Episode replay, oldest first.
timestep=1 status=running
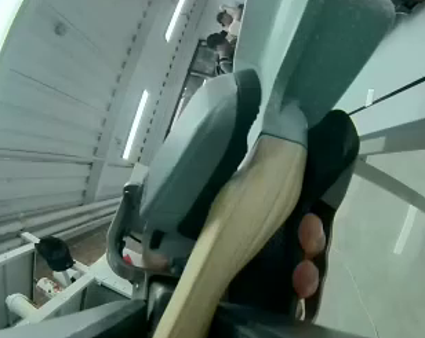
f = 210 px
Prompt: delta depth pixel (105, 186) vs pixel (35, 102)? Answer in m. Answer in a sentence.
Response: Relative to the camera, pixel (105, 186) is deeper than pixel (35, 102) by 1.79 meters.

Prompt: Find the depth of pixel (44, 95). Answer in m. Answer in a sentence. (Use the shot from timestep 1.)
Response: The distance from the camera to pixel (44, 95) comes out to 1.66 meters.

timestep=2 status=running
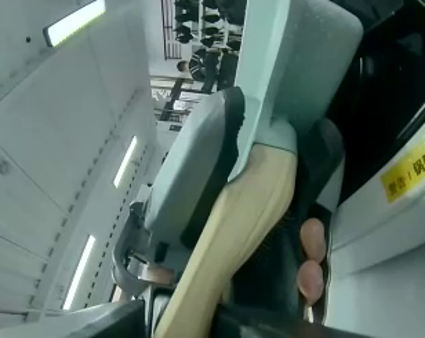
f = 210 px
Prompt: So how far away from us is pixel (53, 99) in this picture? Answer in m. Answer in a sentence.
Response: The camera depth at pixel (53, 99) is 1.98 meters.

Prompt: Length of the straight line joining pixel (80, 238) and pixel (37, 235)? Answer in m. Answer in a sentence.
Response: The straight-line distance between pixel (80, 238) and pixel (37, 235) is 0.93 meters.

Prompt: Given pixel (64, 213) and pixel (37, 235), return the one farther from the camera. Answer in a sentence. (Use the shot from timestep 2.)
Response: Ranking pixel (64, 213) and pixel (37, 235) by depth, the farther comes out as pixel (64, 213).

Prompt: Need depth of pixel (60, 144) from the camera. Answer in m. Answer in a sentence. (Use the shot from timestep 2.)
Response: The picture puts pixel (60, 144) at a depth of 2.23 meters.

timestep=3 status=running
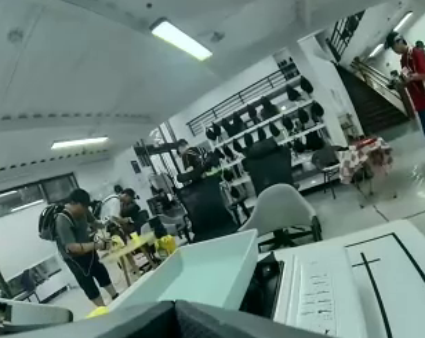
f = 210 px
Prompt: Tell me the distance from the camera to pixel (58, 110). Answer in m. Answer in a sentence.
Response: By my estimate, pixel (58, 110) is 2.61 meters from the camera.

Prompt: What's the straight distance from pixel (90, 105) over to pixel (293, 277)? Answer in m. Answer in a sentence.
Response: The distance from pixel (90, 105) to pixel (293, 277) is 3.64 meters.

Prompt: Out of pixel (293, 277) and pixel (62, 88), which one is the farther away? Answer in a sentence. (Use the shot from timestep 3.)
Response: For pixel (293, 277) versus pixel (62, 88), the deeper object is pixel (62, 88).

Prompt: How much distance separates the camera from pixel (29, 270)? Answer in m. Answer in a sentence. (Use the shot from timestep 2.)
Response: The estimated depth of pixel (29, 270) from the camera is 1.72 meters.

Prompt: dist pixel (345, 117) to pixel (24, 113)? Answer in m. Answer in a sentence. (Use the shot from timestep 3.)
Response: The real-world distance between pixel (345, 117) and pixel (24, 113) is approximately 6.09 meters.

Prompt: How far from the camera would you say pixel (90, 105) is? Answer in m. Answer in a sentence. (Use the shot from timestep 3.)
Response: Looking through the camera, pixel (90, 105) is about 3.00 meters away.

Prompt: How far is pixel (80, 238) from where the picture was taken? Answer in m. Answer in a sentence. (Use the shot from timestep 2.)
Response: Pixel (80, 238) lies at roughly 2.77 meters from the camera.

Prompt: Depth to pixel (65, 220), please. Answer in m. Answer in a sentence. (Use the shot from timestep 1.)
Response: The distance from the camera to pixel (65, 220) comes out to 2.05 meters.

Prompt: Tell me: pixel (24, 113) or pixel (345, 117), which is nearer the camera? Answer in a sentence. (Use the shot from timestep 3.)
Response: Measured from the camera, the closer of pixel (24, 113) and pixel (345, 117) is pixel (24, 113).

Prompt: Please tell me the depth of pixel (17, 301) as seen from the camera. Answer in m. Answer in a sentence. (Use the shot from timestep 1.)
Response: The z-distance from the camera to pixel (17, 301) is 0.55 meters.

